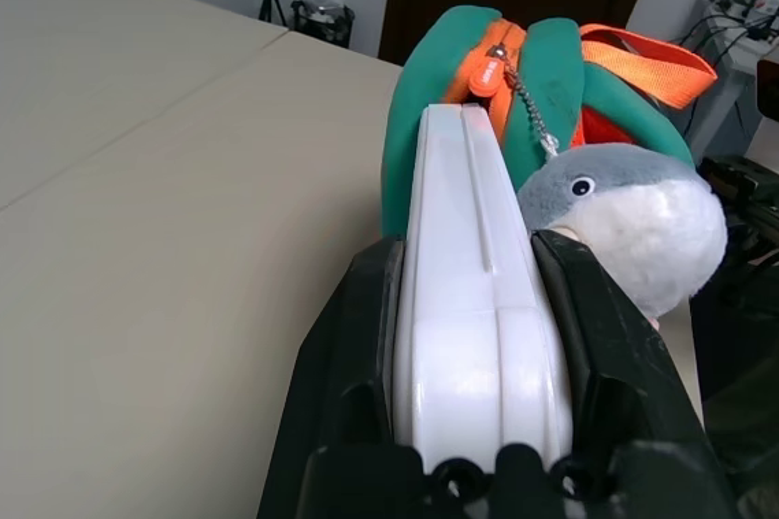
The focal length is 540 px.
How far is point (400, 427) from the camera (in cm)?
8.0
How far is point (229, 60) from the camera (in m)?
0.70
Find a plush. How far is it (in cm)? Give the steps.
Position in the image: (640, 207)
Opposite edges: (555, 157), (712, 273)
Span in pixels = √((712 - 555)² + (273 - 157)²) = 195 px
Actual span ≈ 6.6 cm
Depth = focal length · actual span / span in pixels = 540 · 6.6 / 195 = 18.3 cm
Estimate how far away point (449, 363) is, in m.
0.08
